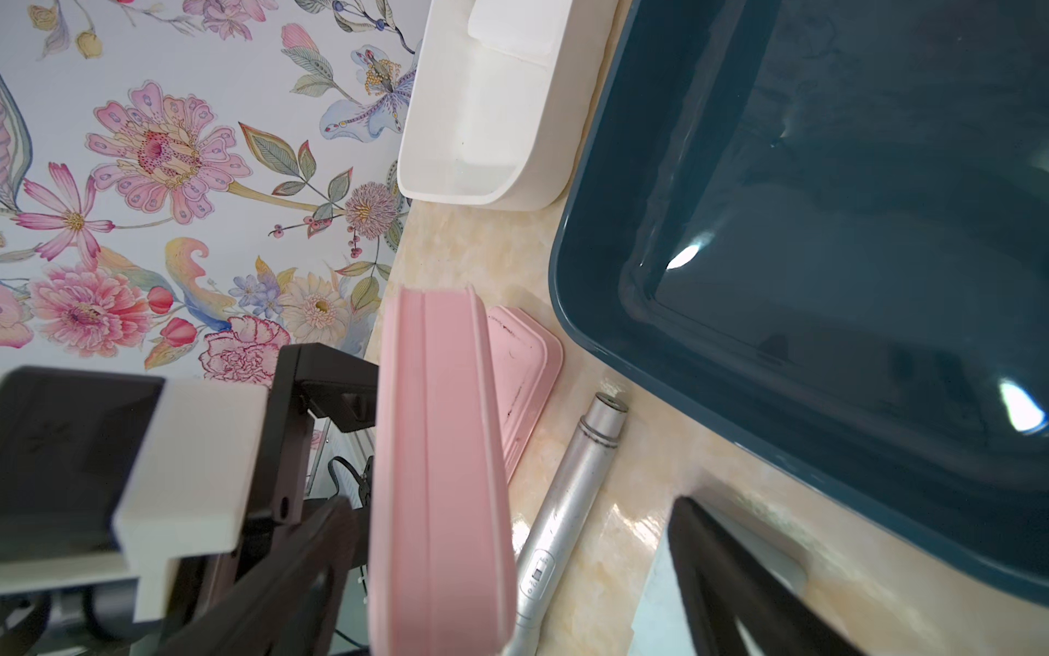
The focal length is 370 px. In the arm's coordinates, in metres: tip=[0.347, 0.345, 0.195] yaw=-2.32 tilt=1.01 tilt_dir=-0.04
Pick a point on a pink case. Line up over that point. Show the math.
Pink case: pixel (442, 577)
Where the gripper would land: (734, 461)
Gap right in the image ≈ 0.010 m (as if seen from straight overhead; perspective puts the point's pixel left of the landing spot)
Gap up in the image ≈ -0.002 m
Image right, in the arm's axes = (cos(yaw), sin(yaw)) = (cos(-2.32), sin(-2.32)) = (-0.681, -0.732)
Image up, in the arm's axes = (-sin(yaw), cos(yaw)) = (0.732, -0.681)
Move = gap right × image right + gap up × image up = 0.010 × (-0.681, -0.732) + (-0.002) × (0.732, -0.681) = (-0.008, -0.006) m
Target = tip + move = (0.347, 0.345) + (-0.008, -0.006) = (0.339, 0.339) m
Distance to move = √((-0.008)² + (-0.006)²) = 0.010 m
Lined up before the move (within 0.02 m)? 0.010 < 0.02, so yes
